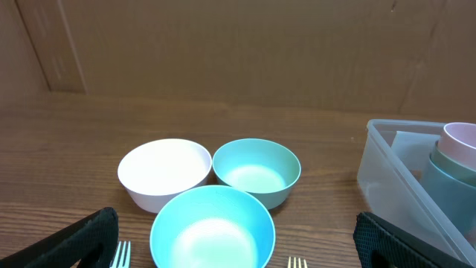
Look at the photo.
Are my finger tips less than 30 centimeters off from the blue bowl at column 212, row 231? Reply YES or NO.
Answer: YES
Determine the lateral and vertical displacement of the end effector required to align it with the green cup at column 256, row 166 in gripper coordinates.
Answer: 2.9 centimeters right / 14.3 centimeters down
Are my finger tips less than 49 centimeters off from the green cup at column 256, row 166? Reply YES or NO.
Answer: YES
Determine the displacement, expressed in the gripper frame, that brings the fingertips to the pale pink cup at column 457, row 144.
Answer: 22.4 centimeters right / 4.4 centimeters down / 14.6 centimeters forward
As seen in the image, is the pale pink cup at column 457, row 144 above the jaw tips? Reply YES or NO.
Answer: YES
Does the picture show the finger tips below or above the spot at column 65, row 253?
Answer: above
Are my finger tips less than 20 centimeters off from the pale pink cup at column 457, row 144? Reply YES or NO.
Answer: NO
